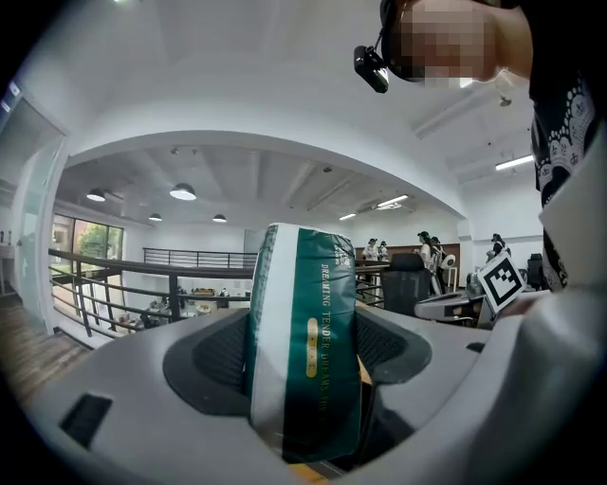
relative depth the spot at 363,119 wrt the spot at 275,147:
1.1 ft
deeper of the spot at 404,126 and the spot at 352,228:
the spot at 352,228
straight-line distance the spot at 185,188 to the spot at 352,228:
21.7 ft
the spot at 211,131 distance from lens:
3.0 ft
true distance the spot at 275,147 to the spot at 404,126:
8.8 ft
